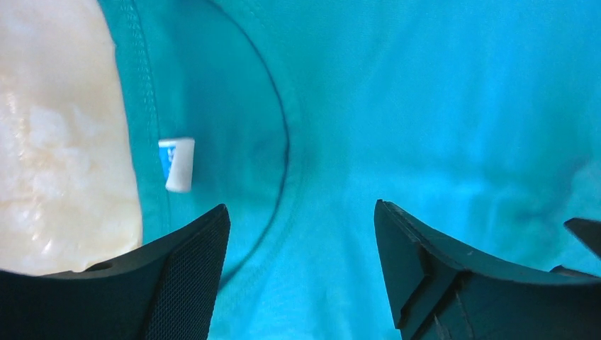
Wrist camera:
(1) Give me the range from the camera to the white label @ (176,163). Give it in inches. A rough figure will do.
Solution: Approx. 6 in.
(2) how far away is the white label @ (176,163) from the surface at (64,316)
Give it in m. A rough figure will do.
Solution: Approx. 0.10 m.
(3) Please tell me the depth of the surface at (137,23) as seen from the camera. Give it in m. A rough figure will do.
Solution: Approx. 0.12 m.
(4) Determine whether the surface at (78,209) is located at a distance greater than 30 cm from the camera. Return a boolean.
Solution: False
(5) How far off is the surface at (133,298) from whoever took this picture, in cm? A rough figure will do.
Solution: Approx. 7 cm.
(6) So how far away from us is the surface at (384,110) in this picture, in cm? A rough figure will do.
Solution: Approx. 18 cm.
